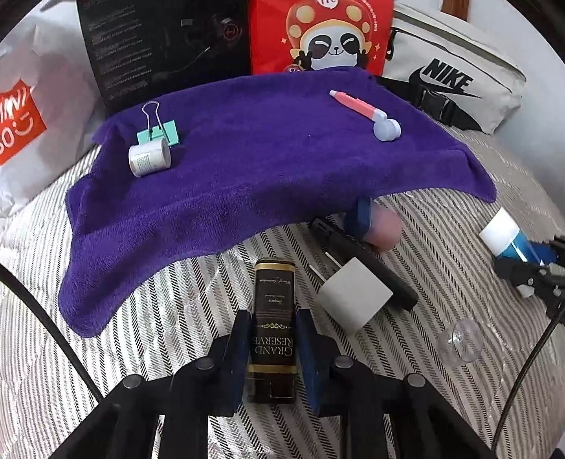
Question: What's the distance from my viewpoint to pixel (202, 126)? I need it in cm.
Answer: 23.5 cm.

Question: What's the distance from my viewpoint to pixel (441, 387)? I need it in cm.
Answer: 9.4 cm.

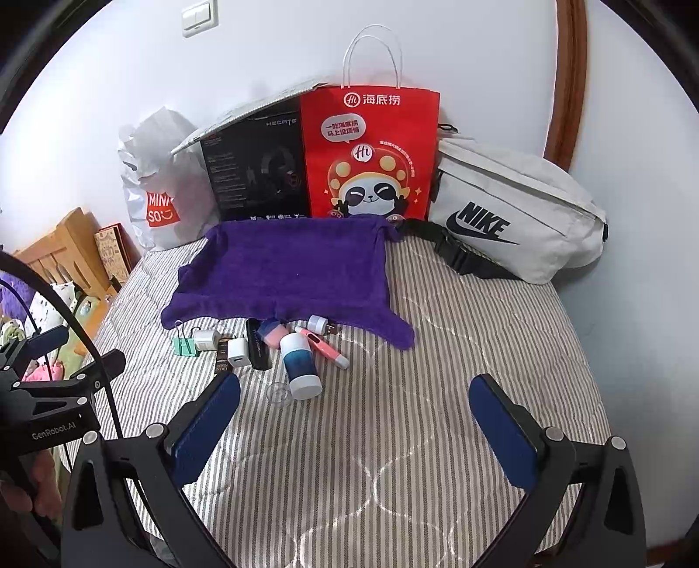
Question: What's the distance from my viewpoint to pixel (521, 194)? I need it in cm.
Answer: 34.7 cm.

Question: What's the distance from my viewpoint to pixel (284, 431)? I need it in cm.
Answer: 26.7 cm.

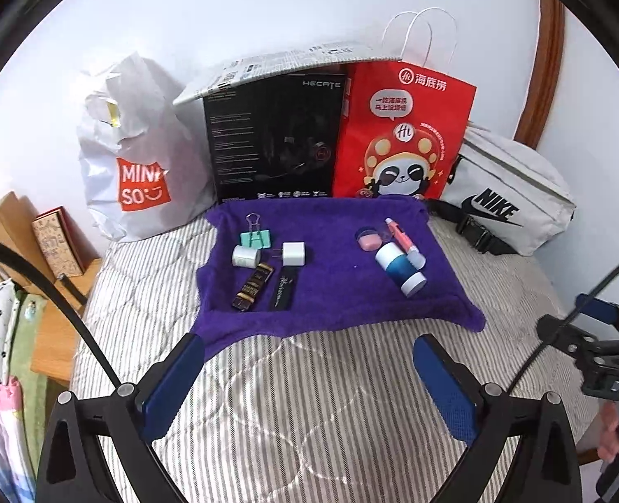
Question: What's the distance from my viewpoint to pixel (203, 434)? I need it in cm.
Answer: 19.9 cm.

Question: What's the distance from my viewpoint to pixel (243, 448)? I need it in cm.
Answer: 19.4 cm.

